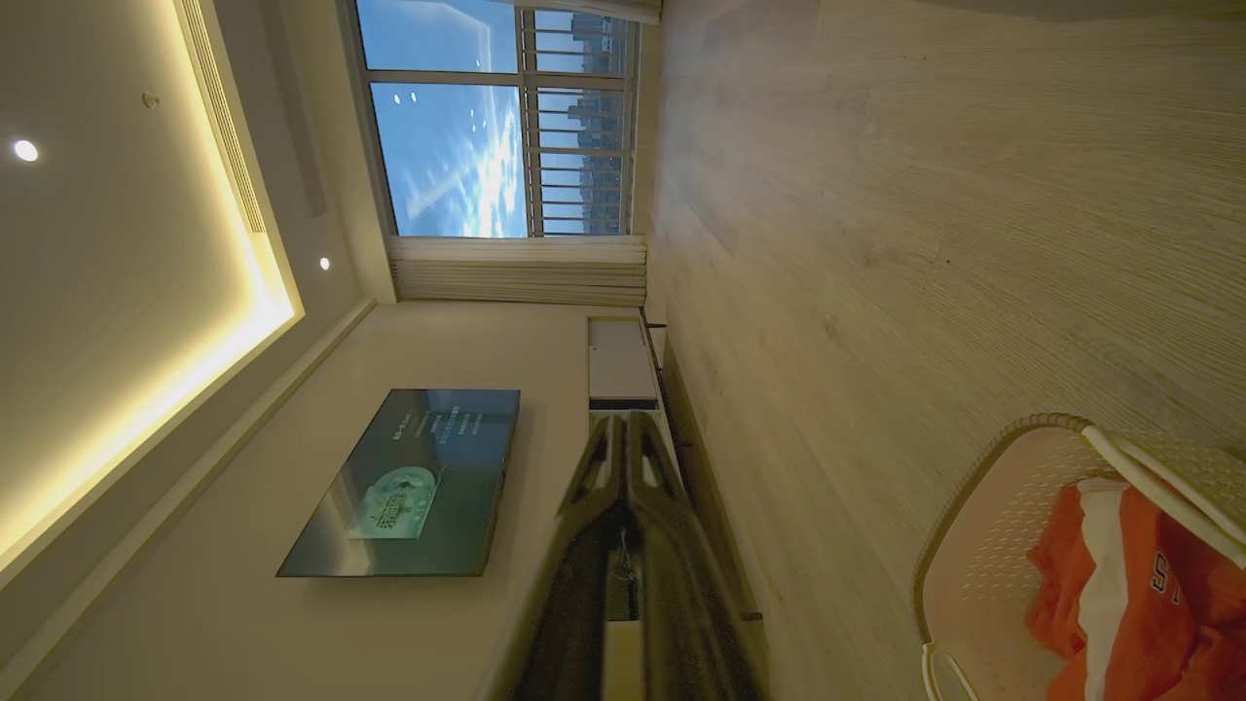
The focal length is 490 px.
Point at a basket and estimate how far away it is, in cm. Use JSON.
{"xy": [992, 506], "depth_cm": 46.0}
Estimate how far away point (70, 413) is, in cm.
201.6
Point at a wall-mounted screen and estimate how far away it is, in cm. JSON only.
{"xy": [408, 482], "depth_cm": 211.1}
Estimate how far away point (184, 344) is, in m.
2.61
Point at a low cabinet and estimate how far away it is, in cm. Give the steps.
Position in the image: (618, 361)
Edges: (589, 385), (660, 385)
Apparent span = 660 − 589 = 71 px
Real span ≈ 33.9 cm
Distance from the camera = focal length × real span / apparent span = 490 × 33.9 / 71 = 234.0 cm
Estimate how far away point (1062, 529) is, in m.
0.44
